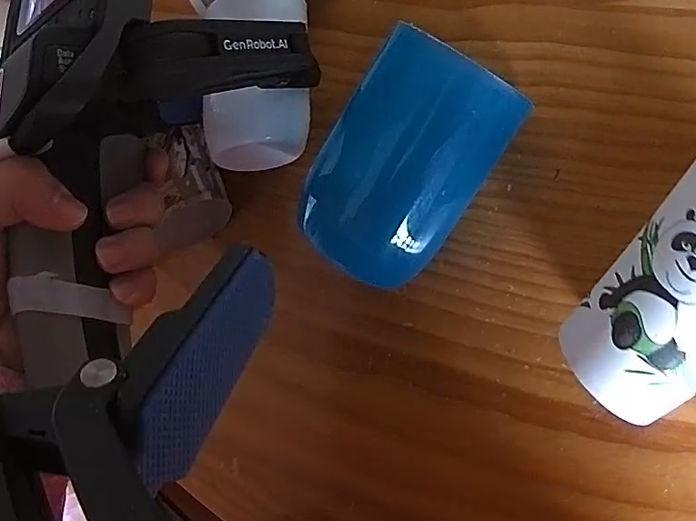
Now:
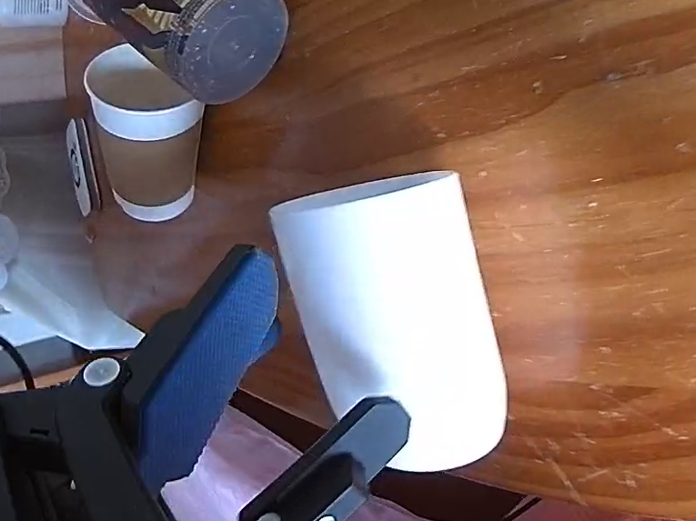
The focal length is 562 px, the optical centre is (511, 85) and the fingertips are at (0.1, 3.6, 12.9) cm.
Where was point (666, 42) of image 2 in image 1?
[445, 382]
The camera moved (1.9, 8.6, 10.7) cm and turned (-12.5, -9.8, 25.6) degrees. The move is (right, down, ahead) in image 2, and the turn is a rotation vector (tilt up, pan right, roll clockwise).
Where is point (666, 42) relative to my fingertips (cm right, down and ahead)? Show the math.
In image 1: (445, 382)
Lens distortion: too large to triangulate
Depth by eye ≈ 14.4 cm
Right of the camera = (x - centre x) × depth / focal length = (666 - 511) × 14.4 / 562 = 4.0 cm
Down from the camera = (y - centre y) × depth / focal length = (42 - 85) × 14.4 / 562 = -1.1 cm
From the fingertips = (right, down, depth) - fingertips = (4.0, -1.1, 14.4) - (0.1, 3.6, 12.9) = (3.9, -4.7, 1.5) cm
Would the fingertips close on that exact spot? no
